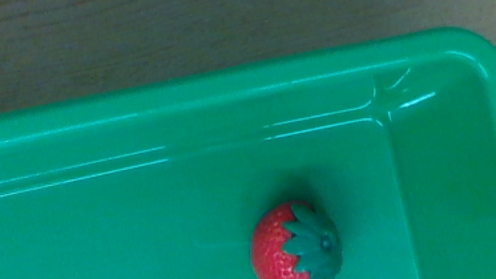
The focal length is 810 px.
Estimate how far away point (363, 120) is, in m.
0.426
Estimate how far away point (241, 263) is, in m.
0.418
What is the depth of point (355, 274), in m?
0.422
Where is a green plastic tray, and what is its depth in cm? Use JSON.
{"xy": [73, 233], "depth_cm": 41.3}
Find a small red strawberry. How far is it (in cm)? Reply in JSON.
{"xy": [295, 238], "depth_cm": 38.0}
